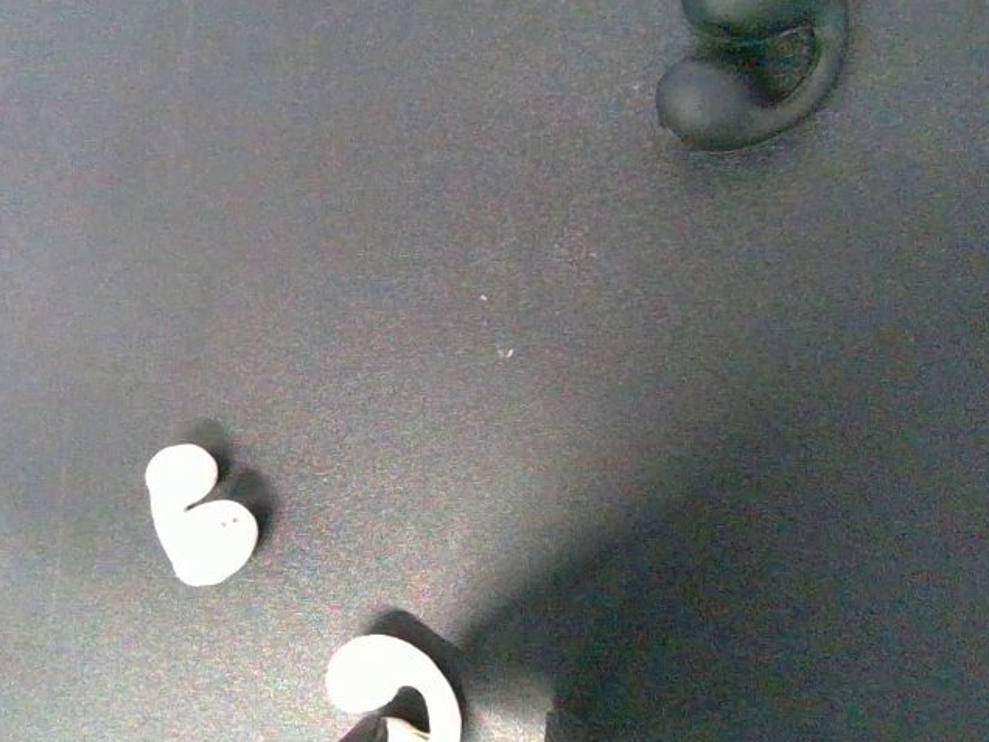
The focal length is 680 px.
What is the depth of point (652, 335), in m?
0.102
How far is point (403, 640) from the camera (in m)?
0.122
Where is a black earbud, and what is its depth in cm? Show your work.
Pixel: (720, 109)
Opposite edges: (664, 76), (837, 76)
Span in the image = 837 - 664 = 173 px
Physical span: about 2.2 cm
Distance from the camera = focal length * physical span / span in the image = 680 * 2.2 / 173 = 8.6 cm
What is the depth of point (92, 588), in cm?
15.6
